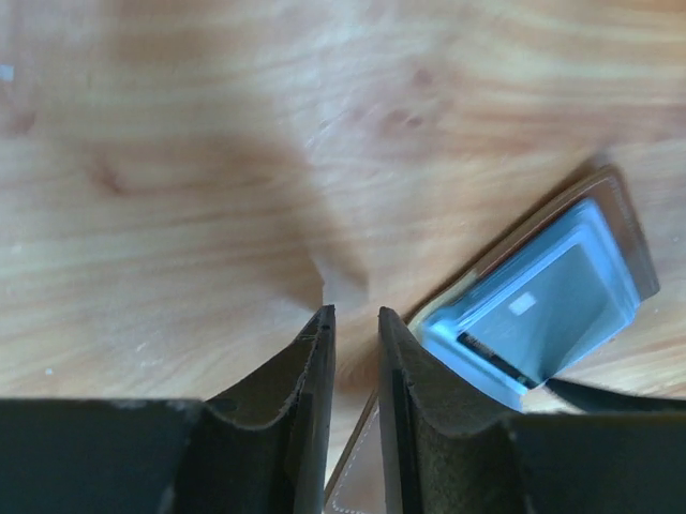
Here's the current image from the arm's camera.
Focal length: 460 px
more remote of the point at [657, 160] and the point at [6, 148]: the point at [657, 160]
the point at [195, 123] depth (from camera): 10.5 cm
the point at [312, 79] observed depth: 10.7 cm
